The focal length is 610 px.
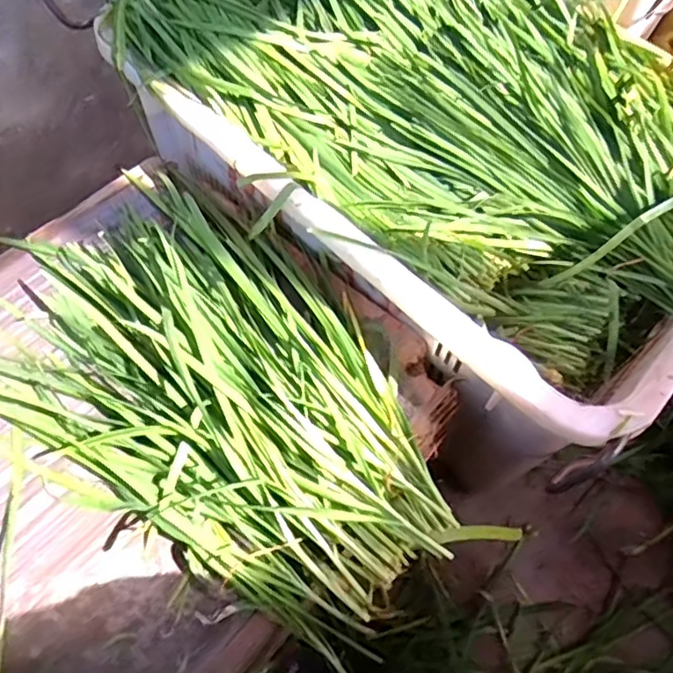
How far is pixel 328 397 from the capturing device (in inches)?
19.36

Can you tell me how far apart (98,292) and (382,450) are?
0.963ft

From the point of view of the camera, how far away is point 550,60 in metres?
0.618

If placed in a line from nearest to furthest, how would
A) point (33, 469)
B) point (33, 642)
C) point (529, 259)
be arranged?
point (33, 642)
point (33, 469)
point (529, 259)

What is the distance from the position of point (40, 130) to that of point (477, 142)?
2.632 ft

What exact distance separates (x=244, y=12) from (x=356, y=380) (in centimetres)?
38.8

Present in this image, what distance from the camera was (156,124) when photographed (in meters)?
0.723

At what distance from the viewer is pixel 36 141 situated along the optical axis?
40.40 inches

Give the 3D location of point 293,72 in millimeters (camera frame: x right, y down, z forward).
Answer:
(-43, -266, 599)

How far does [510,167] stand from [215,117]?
29.3cm

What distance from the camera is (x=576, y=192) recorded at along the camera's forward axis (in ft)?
1.863

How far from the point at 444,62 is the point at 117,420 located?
18.61 inches

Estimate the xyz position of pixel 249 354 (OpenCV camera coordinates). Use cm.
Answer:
(-7.1, 1.4, 51.5)

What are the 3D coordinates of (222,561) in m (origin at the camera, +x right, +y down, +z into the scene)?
(-0.081, 0.160, 0.454)

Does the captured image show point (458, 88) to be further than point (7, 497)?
Yes

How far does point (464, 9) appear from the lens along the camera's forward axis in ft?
2.177

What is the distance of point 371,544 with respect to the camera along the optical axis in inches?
17.76

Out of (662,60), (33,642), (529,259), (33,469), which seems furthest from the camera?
(662,60)

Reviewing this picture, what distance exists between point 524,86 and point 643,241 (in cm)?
19.4

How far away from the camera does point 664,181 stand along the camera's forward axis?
55.1cm

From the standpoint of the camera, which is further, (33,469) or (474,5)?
(474,5)

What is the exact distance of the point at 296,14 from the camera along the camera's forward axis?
646mm

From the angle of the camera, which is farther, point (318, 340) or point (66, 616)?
point (318, 340)
